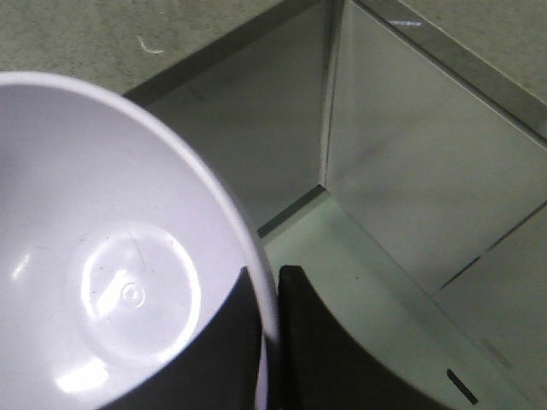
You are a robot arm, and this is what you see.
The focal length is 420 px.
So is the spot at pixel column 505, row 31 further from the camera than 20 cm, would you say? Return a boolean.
True
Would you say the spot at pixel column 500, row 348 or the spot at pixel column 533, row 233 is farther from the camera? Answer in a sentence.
Of the spot at pixel column 500, row 348 and the spot at pixel column 533, row 233, the more distant from the viewpoint is the spot at pixel column 500, row 348.
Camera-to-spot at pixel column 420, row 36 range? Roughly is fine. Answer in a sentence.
Seen from the camera, the spot at pixel column 420, row 36 lies at a depth of 54 cm.
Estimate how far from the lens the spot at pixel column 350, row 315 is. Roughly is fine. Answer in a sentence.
Seen from the camera, the spot at pixel column 350, row 315 lies at a depth of 117 cm.
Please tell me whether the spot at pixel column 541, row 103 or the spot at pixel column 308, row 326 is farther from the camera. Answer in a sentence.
Between the spot at pixel column 308, row 326 and the spot at pixel column 541, row 103, the one that lies farther from the camera is the spot at pixel column 541, row 103.
